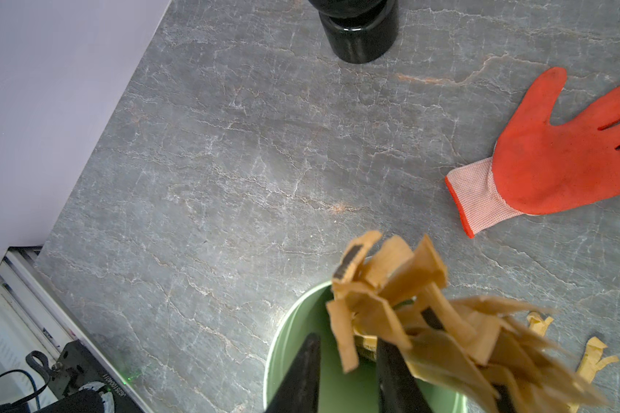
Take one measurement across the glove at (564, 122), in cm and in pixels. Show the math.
Actual span ≈ 13.3 cm
Edges: (549, 69), (587, 203)
Apparent span = sqrt((587 - 549)^2 + (203 - 69)^2) = 139 px
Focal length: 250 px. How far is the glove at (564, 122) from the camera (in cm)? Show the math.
Depth = focal length * actual span / apparent span = 250 * 13.3 / 139 = 23.9 cm
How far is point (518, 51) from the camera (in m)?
0.271
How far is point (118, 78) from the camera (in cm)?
40.8
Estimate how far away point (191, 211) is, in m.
0.346
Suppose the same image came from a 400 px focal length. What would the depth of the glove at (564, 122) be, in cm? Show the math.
Depth = focal length * actual span / apparent span = 400 * 13.3 / 139 = 38.3 cm
